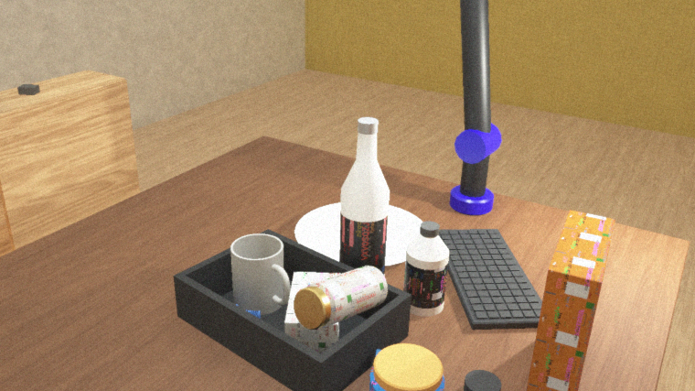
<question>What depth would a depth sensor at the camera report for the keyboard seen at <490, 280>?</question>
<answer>Around 109 centimetres.</answer>
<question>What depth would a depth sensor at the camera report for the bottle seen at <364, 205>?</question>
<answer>Around 97 centimetres.</answer>
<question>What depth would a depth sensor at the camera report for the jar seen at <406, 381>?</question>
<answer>Around 73 centimetres.</answer>
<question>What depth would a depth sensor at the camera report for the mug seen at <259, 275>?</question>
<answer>Around 97 centimetres.</answer>
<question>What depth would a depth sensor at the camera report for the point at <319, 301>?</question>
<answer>Around 82 centimetres.</answer>
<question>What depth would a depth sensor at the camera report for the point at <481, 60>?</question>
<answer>Around 123 centimetres.</answer>
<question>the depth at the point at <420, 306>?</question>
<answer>The depth is 101 centimetres.</answer>
